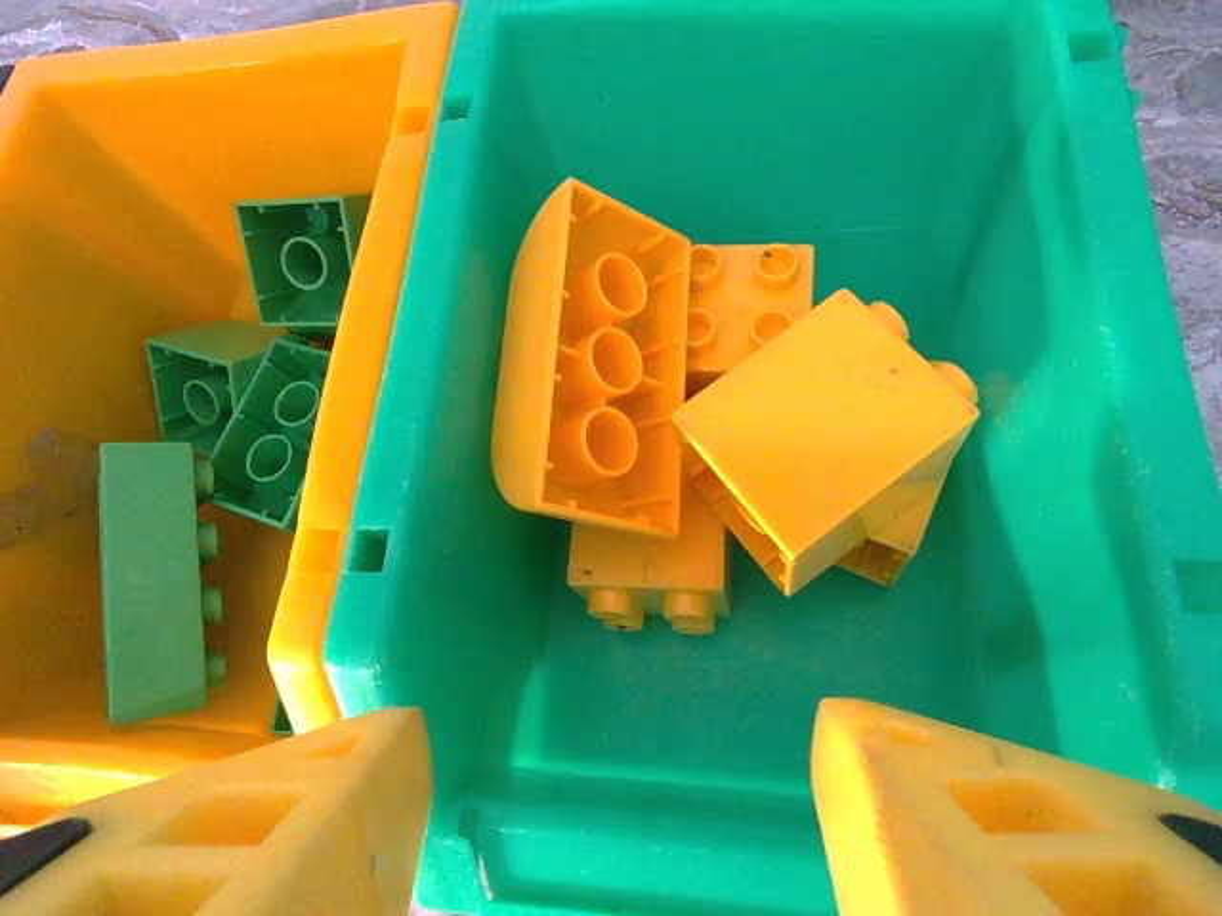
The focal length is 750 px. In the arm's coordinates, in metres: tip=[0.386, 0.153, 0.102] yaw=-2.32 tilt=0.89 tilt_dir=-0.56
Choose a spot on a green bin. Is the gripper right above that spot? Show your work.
Green bin: pixel (1070, 478)
Going straight down, the gripper lands at: (704, 763)
Offset right in the picture ≈ 0.066 m
Offset up in the picture ≈ 0.037 m
Picture right, in the arm's axes = (cos(yaw), sin(yaw)) = (cos(-2.32), sin(-2.32)) = (-0.681, -0.732)
Picture up, in the arm's axes = (-sin(yaw), cos(yaw)) = (0.732, -0.681)
Move = offset right × picture right + offset up × picture up = 0.066 × (-0.681, -0.732) + 0.037 × (0.732, -0.681) = (-0.018, -0.074) m
Target = tip + move = (0.386, 0.153) + (-0.018, -0.074) = (0.368, 0.079) m
Length of the move = √((-0.018)² + (-0.074)²) = 0.076 m
Lined up (within 0.02 m)? 0.076 ≥ 0.02, so no
